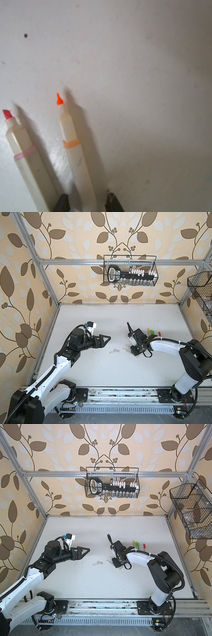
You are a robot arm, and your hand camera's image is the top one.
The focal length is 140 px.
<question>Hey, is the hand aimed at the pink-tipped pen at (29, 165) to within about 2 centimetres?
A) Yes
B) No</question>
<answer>B) No</answer>
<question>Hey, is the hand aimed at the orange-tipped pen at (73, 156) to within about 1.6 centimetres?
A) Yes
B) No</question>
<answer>B) No</answer>
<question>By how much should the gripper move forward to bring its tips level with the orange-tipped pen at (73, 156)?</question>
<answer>0.7 centimetres</answer>
